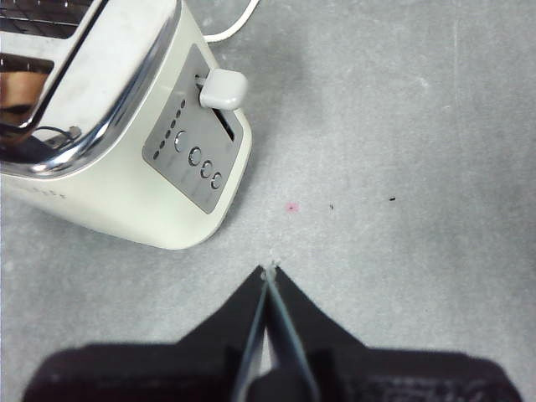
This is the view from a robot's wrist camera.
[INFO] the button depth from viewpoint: 24.4 centimeters
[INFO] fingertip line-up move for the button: left by 3.2 centimeters / up by 5.1 centimeters
